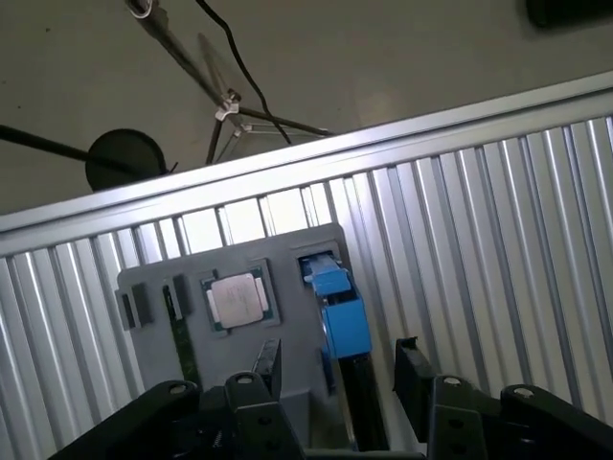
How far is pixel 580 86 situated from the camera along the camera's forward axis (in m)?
0.338

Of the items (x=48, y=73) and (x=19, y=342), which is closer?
(x=19, y=342)

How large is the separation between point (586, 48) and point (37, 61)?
167.5 centimetres

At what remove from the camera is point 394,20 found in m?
1.142

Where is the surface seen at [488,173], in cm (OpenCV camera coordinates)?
(16.6, -5.6, 34.3)

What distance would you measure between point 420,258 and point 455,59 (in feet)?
3.365

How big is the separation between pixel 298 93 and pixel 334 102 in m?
0.113

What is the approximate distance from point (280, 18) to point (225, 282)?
1.080m

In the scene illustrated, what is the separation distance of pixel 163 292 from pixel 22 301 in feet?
0.481

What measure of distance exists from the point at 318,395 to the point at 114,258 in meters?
0.222

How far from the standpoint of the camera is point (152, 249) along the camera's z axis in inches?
13.55

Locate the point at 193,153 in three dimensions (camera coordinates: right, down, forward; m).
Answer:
(-0.340, -0.248, 1.150)

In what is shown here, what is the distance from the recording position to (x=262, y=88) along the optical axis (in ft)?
3.750

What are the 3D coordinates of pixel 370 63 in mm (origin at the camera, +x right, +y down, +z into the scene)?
(193, -518, 1140)

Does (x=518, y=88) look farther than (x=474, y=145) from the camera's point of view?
Yes

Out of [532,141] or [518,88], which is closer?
[532,141]

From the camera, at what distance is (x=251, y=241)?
33.9 centimetres

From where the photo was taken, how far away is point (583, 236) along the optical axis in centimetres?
34.1

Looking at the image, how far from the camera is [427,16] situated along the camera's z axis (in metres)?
1.141

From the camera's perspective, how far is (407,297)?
343mm

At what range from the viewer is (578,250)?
13.42 inches
